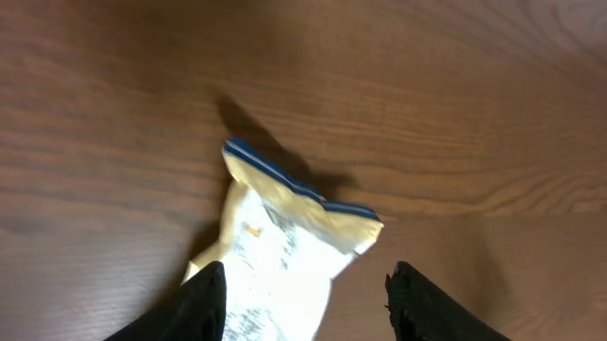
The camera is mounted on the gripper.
The cream packet sideways from the fingers: how far, in metres? -> That's 0.005 m left.
